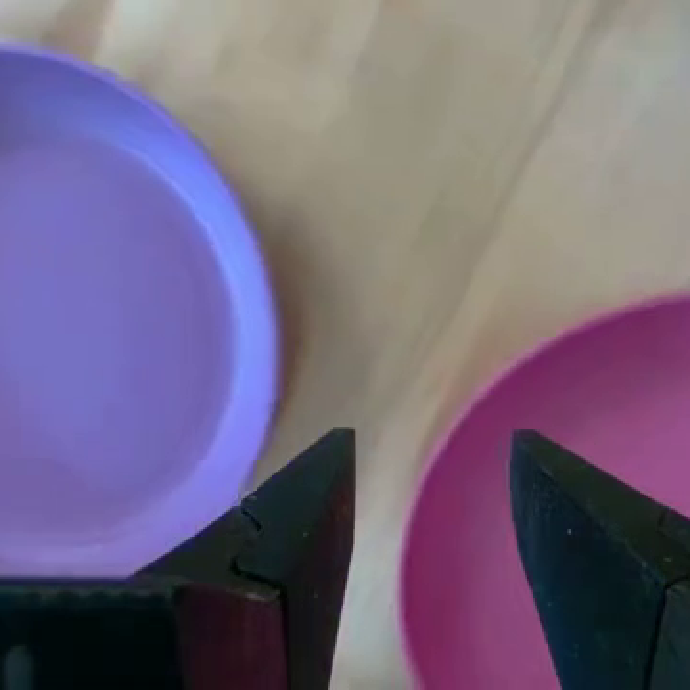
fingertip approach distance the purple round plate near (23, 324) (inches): 5.2
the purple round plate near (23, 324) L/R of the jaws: left
